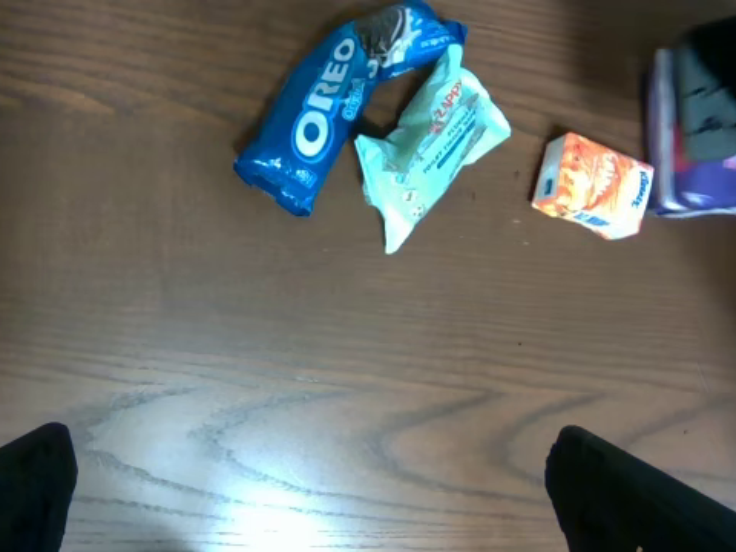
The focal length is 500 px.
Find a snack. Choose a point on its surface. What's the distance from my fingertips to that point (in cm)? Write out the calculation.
Where the fingertips would meet: pixel (304, 453), depth ≈ 9.5 cm
Snack: pixel (453, 124), depth ≈ 31.3 cm
Forward = object depth − fingertip depth = 31.3 − 9.5 = 21.8 cm
Right of the fingertips ≈ 9.1 cm
Down from the fingertips ≈ -13.0 cm
Distance = √(forward² + right² + down²) = √(21.8² + 9.1² + (-13.0)²) = 27.0 cm
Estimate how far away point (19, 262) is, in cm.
32.2
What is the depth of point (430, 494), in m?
0.36
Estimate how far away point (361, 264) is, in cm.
35.3
